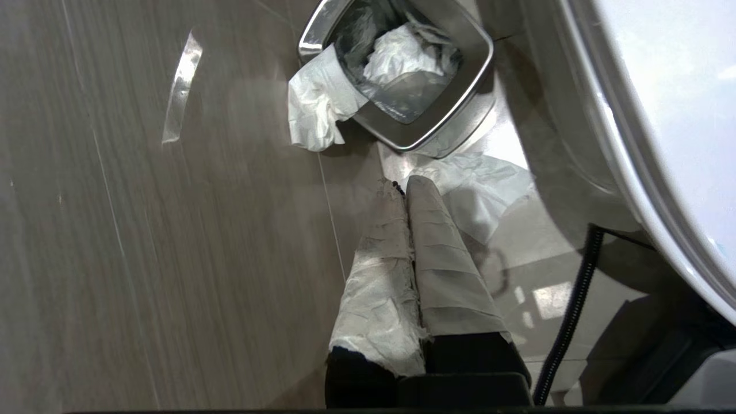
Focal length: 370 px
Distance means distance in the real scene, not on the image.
The distance from point column 660, row 378 to point column 302, row 185 is 50 cm.
The distance between the lens and point column 668, row 181 is 27 cm.
The difference in camera distance, point column 502, row 91 minus point column 682, row 363, is 30 cm.
Measured from the camera, point column 302, row 185 is 49 cm away.
Measured from the camera, point column 660, row 378 is 45 cm away.
The depth of point column 468, row 188 is 77 cm.
Relative to the camera, point column 176, row 53 sits at a depth of 33 cm.
